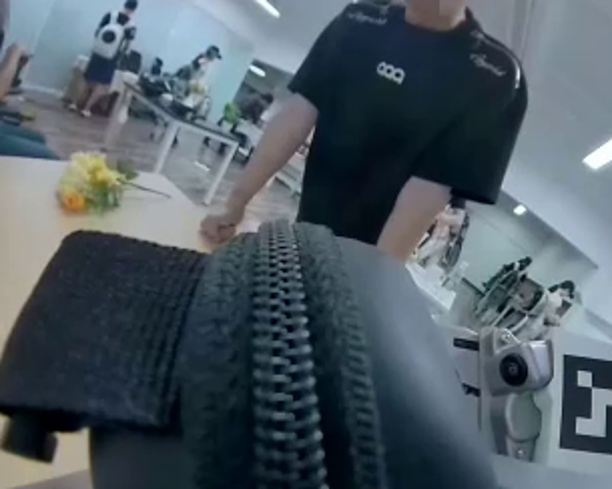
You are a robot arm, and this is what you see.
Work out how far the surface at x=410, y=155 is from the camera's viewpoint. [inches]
22.2 inches

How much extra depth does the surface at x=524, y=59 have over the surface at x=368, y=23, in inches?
84.1 inches

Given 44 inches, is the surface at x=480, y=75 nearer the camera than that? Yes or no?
yes

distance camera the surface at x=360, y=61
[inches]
22.5 inches

